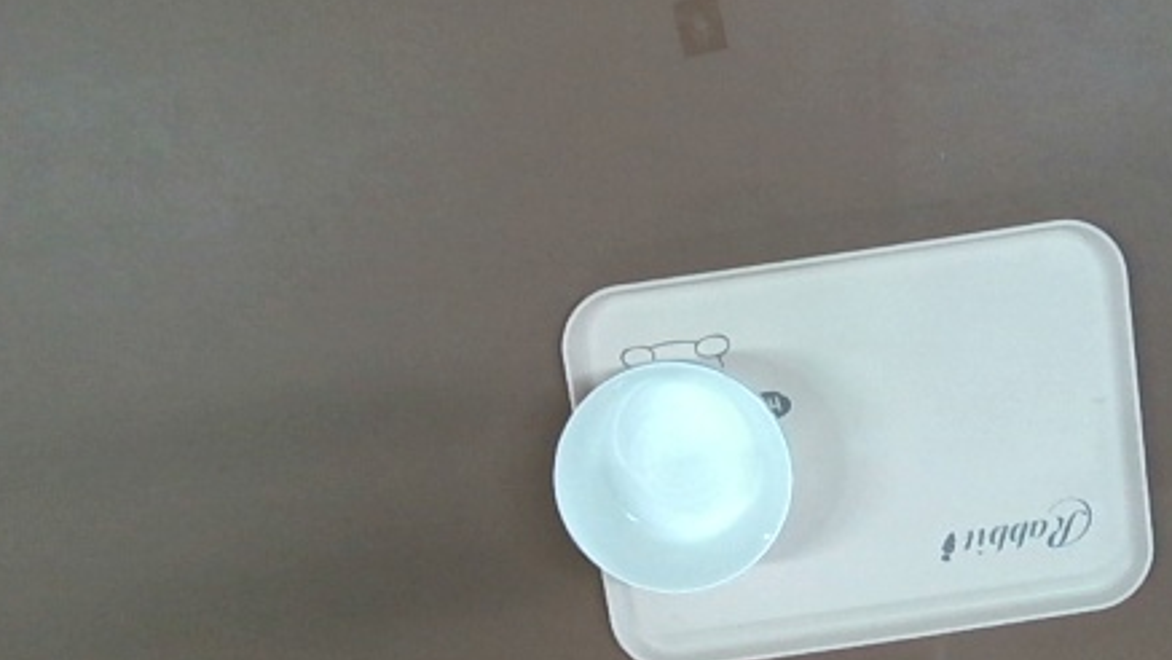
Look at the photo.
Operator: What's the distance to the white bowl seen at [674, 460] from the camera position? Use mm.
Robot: approx. 560mm
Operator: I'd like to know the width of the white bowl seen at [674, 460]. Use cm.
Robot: approx. 11.9cm
